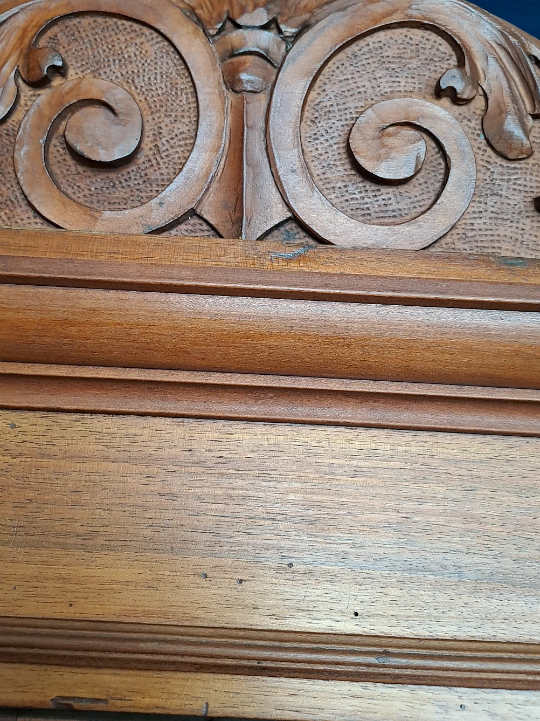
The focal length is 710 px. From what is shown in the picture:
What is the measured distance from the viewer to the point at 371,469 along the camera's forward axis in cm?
44

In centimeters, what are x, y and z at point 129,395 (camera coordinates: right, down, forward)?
(-9, 2, 44)

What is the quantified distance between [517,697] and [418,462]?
14 cm

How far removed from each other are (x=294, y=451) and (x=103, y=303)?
15cm

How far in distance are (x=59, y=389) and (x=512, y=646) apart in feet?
1.00

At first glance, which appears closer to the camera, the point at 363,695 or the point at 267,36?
the point at 363,695

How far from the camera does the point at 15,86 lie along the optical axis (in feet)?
1.49

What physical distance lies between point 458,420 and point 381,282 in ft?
0.34

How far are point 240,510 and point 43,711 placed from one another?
152 millimetres

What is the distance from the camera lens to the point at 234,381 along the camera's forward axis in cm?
43

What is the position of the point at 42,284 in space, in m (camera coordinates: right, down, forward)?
(-0.13, -0.04, 0.42)

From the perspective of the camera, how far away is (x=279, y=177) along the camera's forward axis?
447 millimetres

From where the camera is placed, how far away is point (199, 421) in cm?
44

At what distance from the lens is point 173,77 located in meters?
0.46

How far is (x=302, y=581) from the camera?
0.42 metres

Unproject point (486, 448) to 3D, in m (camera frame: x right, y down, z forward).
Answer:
(0.14, 0.06, 0.45)

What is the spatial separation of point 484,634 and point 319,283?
223 millimetres

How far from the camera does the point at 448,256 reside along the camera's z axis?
1.41 feet

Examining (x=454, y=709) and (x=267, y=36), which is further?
(x=267, y=36)

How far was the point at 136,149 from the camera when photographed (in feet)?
1.47
